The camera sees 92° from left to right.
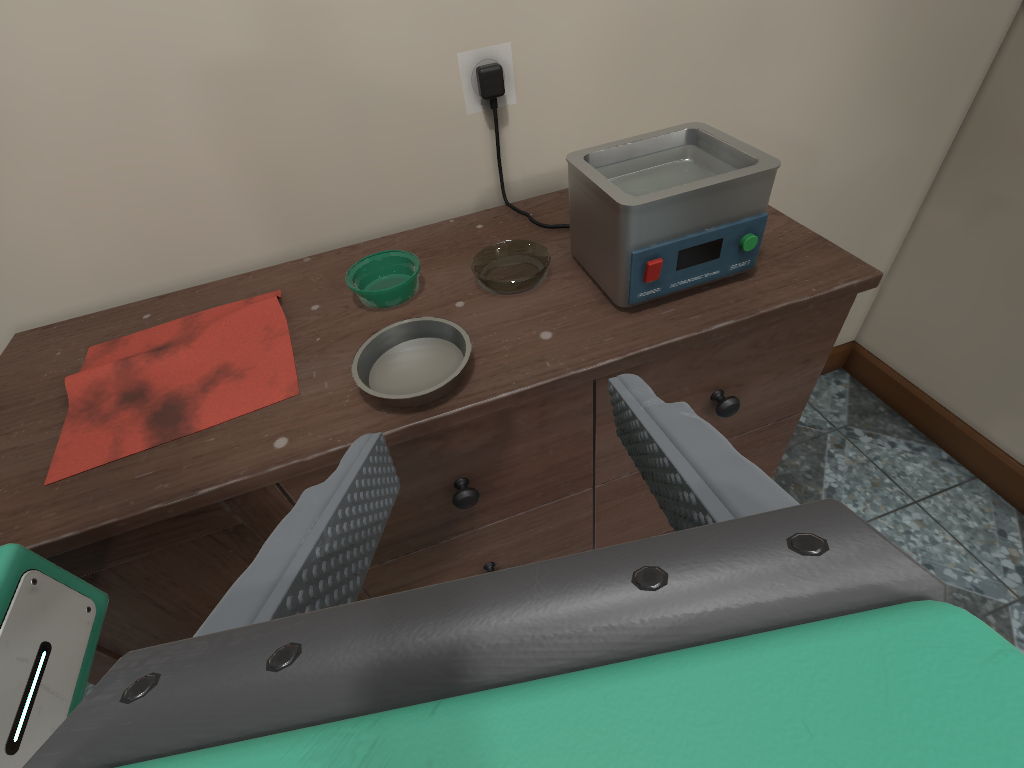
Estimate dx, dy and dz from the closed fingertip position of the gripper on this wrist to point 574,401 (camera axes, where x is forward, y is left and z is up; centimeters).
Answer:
(39.2, -7.7, -0.2)

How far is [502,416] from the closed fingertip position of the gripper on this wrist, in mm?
370

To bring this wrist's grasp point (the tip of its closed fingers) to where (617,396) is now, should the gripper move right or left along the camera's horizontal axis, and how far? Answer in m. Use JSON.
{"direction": "right", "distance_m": 0.039}

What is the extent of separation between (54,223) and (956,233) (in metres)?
1.70

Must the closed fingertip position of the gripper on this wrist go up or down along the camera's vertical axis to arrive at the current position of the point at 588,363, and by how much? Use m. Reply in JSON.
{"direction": "up", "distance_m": 0.041}

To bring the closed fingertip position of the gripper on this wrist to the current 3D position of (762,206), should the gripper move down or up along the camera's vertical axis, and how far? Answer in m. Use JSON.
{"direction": "up", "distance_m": 0.215}

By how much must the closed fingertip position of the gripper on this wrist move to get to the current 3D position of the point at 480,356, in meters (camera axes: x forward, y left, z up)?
(0.377, 0.032, 0.050)

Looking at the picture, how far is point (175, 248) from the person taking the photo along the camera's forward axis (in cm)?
72.5

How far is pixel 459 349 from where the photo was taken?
0.57m

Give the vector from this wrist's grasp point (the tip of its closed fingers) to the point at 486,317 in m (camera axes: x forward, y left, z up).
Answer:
(0.427, 0.028, 0.101)

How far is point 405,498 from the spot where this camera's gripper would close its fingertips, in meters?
0.45

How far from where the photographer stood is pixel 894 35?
0.86m

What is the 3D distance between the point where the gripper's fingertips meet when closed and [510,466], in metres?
0.45

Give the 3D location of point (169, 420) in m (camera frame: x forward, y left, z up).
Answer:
(0.545, 0.379, -0.040)

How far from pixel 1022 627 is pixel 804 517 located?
56.87 inches

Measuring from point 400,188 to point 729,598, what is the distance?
81.0cm

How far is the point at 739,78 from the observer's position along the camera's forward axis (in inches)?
32.55

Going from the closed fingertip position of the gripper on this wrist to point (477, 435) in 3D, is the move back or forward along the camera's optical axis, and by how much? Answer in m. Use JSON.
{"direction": "forward", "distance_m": 0.377}

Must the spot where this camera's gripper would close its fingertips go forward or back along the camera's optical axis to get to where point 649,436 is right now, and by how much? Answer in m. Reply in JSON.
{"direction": "back", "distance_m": 0.055}

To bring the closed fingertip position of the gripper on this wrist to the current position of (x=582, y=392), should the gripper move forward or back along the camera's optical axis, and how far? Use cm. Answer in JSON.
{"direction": "forward", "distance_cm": 38.6}
